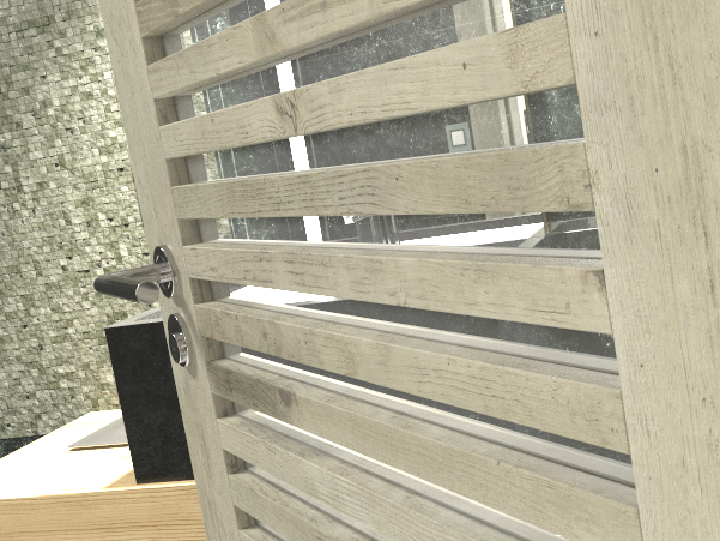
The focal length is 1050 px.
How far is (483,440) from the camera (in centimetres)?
72

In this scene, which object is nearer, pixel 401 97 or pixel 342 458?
pixel 401 97

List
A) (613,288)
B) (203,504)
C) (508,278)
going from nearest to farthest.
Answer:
1. (613,288)
2. (508,278)
3. (203,504)

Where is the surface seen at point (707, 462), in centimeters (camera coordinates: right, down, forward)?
(17, 9, 49)

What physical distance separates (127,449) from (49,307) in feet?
2.04

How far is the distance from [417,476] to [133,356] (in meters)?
1.43

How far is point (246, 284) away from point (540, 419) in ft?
1.54

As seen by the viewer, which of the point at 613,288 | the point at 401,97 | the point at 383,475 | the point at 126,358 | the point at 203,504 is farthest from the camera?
the point at 126,358

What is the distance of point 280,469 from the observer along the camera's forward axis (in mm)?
1044

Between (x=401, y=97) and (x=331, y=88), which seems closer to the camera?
(x=401, y=97)

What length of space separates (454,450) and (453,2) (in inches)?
11.7

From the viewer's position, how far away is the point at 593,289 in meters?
0.54

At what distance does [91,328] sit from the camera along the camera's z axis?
2.88 metres

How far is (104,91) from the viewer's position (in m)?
2.74

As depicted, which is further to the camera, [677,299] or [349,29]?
[349,29]

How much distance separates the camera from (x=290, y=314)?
3.26ft

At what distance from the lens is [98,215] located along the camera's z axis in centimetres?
281

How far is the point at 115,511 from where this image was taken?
85.5 inches

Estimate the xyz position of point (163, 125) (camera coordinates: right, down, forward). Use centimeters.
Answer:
(-21, -16, 116)

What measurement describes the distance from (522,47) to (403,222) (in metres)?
0.23

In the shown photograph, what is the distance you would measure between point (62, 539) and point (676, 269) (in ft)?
6.48

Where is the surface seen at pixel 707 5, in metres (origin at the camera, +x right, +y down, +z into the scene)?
(0.15, -0.11, 0.43)

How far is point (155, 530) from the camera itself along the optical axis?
2149 millimetres
